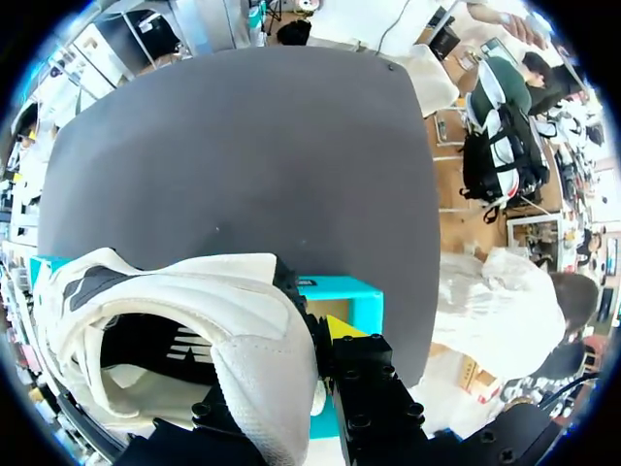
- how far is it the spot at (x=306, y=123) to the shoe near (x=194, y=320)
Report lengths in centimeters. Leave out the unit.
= 43.9
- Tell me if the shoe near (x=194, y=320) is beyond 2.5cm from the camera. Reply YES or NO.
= YES
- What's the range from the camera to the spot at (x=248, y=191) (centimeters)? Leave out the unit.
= 38.3
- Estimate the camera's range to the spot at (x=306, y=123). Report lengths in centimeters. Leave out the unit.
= 39.9
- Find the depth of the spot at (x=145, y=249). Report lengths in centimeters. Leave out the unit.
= 35.4
